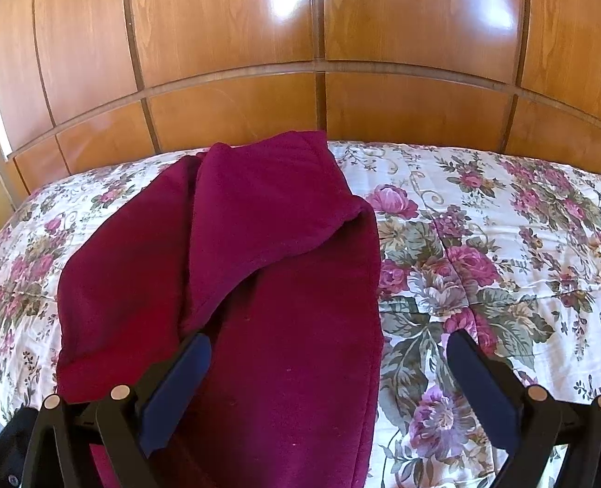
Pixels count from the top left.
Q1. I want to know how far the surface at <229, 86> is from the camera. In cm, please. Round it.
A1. Approximately 49 centimetres.

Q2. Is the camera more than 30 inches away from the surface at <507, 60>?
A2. No.

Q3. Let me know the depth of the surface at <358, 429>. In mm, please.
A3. Approximately 140 millimetres.

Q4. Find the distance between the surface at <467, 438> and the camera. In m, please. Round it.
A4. Approximately 0.14 metres.

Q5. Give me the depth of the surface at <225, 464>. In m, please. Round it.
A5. Approximately 0.12 metres.

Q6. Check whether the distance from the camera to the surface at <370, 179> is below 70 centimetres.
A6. Yes.

